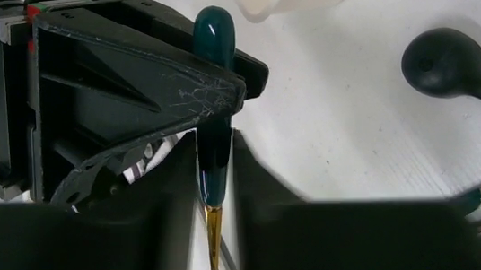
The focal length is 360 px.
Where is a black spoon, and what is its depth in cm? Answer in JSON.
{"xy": [443, 63], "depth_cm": 22.3}
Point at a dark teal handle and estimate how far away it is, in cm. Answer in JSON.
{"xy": [214, 29], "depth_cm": 11.9}
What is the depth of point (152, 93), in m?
0.131
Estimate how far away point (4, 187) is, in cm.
16.4
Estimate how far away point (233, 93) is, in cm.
11.6
